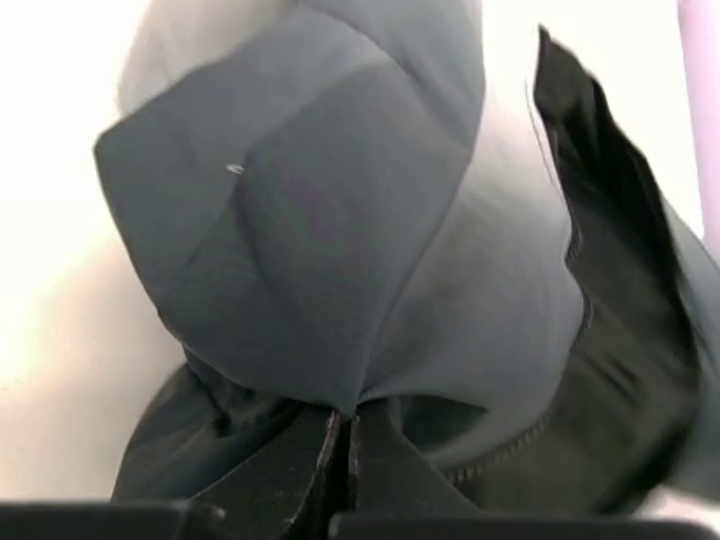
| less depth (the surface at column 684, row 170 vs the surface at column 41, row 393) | the surface at column 41, row 393 |
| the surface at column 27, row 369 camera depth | 370 millimeters |
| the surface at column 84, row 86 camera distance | 404 millimeters |
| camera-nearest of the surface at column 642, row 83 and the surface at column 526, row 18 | the surface at column 526, row 18 |
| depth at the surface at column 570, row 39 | 652 millimeters |
